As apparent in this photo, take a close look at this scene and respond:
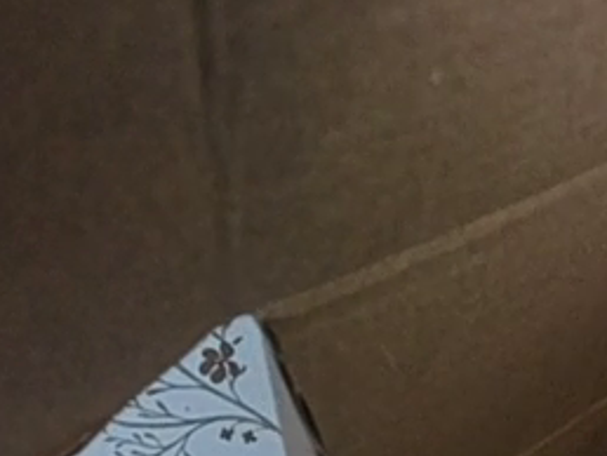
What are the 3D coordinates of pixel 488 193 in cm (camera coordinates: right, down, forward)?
(1.8, -0.3, 7.7)

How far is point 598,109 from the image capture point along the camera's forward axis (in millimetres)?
74

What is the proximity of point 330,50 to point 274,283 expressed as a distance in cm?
2.7

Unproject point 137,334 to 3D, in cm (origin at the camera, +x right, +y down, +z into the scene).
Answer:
(-1.4, 0.9, 6.4)

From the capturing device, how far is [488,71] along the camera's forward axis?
60 millimetres

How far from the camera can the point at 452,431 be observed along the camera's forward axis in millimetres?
126

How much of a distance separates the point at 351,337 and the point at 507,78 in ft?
0.123

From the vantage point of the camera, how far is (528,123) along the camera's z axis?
0.069 metres

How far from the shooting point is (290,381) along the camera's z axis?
0.295 ft

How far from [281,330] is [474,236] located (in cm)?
2.3

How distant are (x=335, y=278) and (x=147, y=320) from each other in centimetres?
2.0

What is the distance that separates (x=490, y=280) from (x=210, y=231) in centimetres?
4.5

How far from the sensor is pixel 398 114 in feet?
0.195

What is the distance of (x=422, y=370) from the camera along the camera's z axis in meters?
0.104

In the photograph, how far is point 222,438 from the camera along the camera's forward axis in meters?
0.231

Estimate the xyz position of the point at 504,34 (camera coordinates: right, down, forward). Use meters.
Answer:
(0.015, -0.014, 0.057)

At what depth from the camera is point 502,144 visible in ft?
0.232
